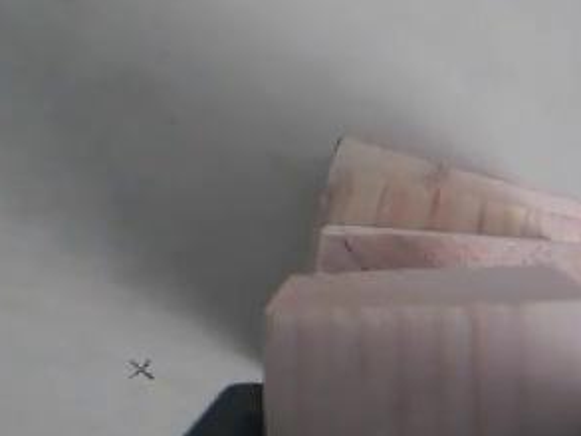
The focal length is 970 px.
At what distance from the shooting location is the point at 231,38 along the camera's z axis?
1.128 feet

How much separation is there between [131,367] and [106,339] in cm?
1.3

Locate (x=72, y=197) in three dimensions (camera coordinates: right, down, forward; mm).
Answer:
(-73, -7, 348)

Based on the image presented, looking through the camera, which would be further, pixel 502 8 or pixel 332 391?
pixel 502 8

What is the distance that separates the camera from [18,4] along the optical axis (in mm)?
350

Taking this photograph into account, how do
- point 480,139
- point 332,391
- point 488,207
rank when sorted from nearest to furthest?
point 332,391 → point 488,207 → point 480,139

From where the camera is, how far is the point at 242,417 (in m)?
0.109

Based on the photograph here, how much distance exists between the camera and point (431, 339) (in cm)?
10.9

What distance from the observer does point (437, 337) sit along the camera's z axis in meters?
0.109

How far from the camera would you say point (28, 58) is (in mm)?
349

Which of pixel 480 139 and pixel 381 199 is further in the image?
pixel 480 139

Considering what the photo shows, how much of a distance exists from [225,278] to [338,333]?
235 millimetres

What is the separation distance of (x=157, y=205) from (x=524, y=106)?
13.2 centimetres

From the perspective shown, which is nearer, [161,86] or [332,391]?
[332,391]

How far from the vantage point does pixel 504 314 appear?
4.27 inches

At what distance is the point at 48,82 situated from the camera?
349 millimetres

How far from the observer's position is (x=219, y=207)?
0.343 m

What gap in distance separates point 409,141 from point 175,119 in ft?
0.266

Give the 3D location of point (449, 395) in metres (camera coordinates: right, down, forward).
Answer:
(0.018, 0.020, 0.108)

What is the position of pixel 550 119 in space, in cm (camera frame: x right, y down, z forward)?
(9.1, -3.4, 33.4)

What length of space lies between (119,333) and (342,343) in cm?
24.6

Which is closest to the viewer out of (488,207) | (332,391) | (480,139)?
(332,391)
